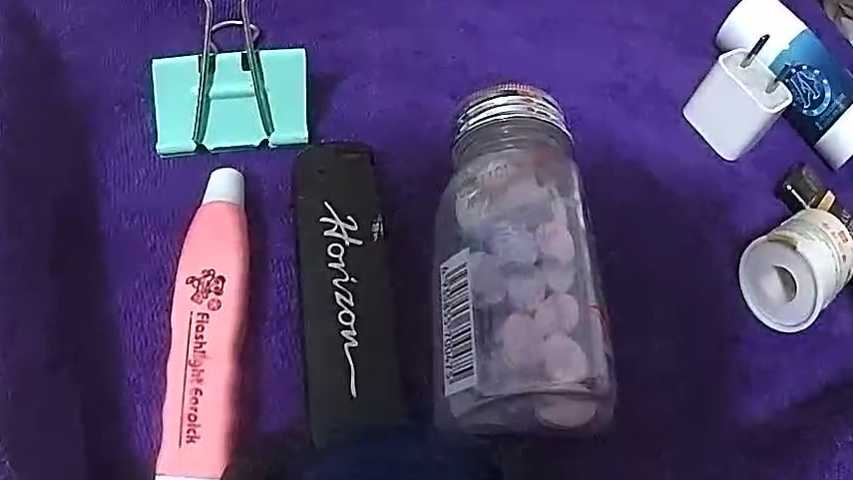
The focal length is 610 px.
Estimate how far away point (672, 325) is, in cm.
15.8
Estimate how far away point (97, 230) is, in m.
0.144
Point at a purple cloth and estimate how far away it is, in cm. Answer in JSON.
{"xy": [408, 3], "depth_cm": 19.3}
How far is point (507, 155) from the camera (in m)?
0.134
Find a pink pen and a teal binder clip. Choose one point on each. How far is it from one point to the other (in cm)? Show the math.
Pink pen: pixel (214, 260), depth ≈ 13.4 cm
Teal binder clip: pixel (214, 98), depth ≈ 15.1 cm
Difference across the image ≈ 4.6 cm
Depth difference = 15.1 - 13.4 = 1.7 cm
Total distance = sqrt(difference across the image^2 + depth difference^2) = sqrt(4.6^2 + 1.7^2) = 4.9 cm
